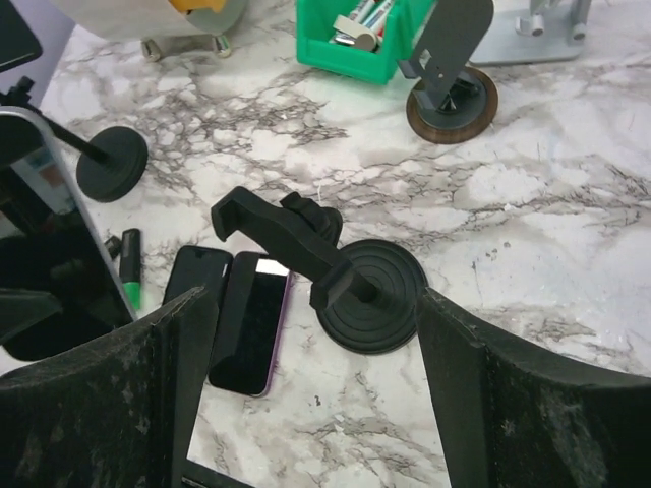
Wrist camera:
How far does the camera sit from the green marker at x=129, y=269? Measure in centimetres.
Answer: 48.0 cm
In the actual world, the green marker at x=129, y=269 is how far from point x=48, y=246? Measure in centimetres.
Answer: 30.1 cm
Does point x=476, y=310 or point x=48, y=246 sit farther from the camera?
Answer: point x=476, y=310
